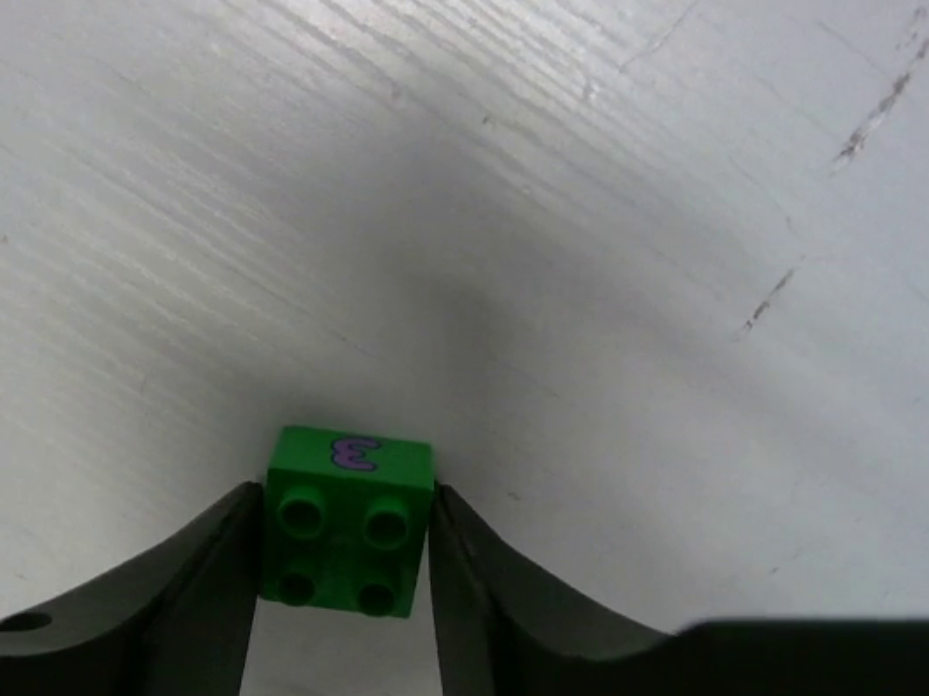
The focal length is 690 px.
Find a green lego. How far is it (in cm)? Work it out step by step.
Pixel: (349, 499)
Edge pixels: (332, 608), (356, 437)
Apparent size = √((356 - 332)² + (608 - 437)²) = 173 px
Physical size ≈ 3.5 cm
Depth = focal length × physical size / apparent size = 690 × 3.5 / 173 = 14.0 cm
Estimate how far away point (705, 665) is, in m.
0.03
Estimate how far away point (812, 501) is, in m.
0.15
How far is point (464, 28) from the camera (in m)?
0.11
